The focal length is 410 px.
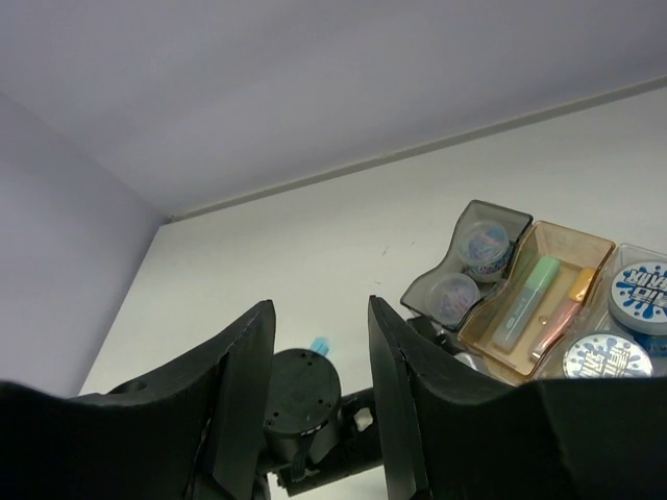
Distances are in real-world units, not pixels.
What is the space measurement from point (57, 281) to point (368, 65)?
738 millimetres

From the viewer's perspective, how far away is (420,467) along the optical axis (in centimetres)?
6.3

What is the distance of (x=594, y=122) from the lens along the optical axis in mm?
549

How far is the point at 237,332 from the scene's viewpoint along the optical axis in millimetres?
107

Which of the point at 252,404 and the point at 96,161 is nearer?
the point at 252,404

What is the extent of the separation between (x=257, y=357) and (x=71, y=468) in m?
0.073

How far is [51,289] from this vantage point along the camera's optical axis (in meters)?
0.823

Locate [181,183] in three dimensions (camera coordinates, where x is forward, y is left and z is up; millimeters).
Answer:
(947, 354, 160)

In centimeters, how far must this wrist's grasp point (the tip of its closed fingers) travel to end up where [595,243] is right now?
36.2

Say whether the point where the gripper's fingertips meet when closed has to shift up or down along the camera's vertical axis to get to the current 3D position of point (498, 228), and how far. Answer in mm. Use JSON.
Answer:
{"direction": "up", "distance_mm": 47}

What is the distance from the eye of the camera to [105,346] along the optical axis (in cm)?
85.7

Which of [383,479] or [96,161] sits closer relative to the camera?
[383,479]

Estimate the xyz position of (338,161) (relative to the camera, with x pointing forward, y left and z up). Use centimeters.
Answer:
(79.5, -0.6, 17.6)

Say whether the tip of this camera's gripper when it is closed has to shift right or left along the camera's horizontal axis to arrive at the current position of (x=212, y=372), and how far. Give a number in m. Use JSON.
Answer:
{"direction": "left", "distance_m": 0.019}

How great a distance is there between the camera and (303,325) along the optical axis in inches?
24.09

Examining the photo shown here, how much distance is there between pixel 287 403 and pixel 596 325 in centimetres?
30.2

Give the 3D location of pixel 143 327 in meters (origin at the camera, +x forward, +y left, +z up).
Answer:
(0.824, 0.386, -0.149)

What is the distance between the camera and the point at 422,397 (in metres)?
0.065

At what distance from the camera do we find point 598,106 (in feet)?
1.834

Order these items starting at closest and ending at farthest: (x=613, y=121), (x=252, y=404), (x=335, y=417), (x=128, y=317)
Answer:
(x=252, y=404)
(x=335, y=417)
(x=613, y=121)
(x=128, y=317)

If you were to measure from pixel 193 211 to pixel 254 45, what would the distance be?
0.515 meters

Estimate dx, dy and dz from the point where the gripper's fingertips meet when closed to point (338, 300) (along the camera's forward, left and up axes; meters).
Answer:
(0.456, -0.009, -0.050)

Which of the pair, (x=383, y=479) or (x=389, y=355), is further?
(x=383, y=479)

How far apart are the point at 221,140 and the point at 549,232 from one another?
61.5 centimetres

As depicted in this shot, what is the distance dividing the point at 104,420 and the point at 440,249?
54.7cm

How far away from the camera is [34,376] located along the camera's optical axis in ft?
2.557

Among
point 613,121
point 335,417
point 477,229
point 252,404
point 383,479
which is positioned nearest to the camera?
point 252,404
